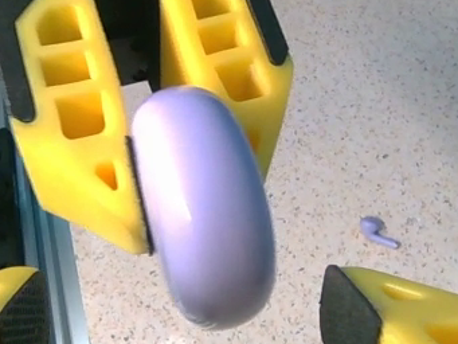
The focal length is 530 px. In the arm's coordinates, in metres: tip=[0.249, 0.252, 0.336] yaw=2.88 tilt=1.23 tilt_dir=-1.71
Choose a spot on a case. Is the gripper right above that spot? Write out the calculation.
Case: pixel (204, 202)
Going straight down, the gripper lands at: (184, 293)
Error right in the image: about 0.006 m
Error up in the image: about 0.012 m
Image right, in the arm's axes = (cos(yaw), sin(yaw)) = (cos(2.88), sin(2.88)) = (-0.966, 0.259)
Image up, in the arm's axes = (-sin(yaw), cos(yaw)) = (-0.259, -0.966)
Move = error right * image right + error up * image up = 0.006 * (-0.966, 0.259) + 0.012 * (-0.259, -0.966) = (-0.009, -0.010) m
Target = tip + move = (0.249, 0.252) + (-0.009, -0.010) = (0.240, 0.242) m
Length of the move = sqrt((-0.009)^2 + (-0.010)^2) = 0.013 m
Lined up (within 0.02 m)? 0.013 < 0.02, so yes
